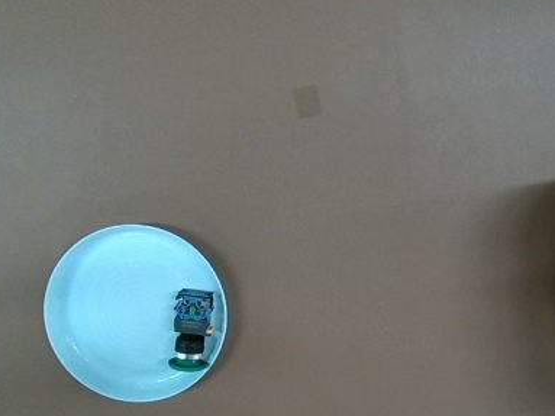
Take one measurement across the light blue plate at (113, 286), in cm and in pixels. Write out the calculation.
True span ≈ 18.2 cm
Edges: (135, 225), (135, 400)
Span in pixels = 400 - 225 = 175 px
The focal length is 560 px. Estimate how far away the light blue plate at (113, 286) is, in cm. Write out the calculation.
Depth = focal length × true span / span in pixels = 560 × 18.2 / 175 = 58.2 cm
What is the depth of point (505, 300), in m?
0.58
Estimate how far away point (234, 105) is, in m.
0.56
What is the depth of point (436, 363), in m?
0.59
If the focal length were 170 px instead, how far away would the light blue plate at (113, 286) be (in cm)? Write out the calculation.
Depth = focal length × true span / span in pixels = 170 × 18.2 / 175 = 17.7 cm
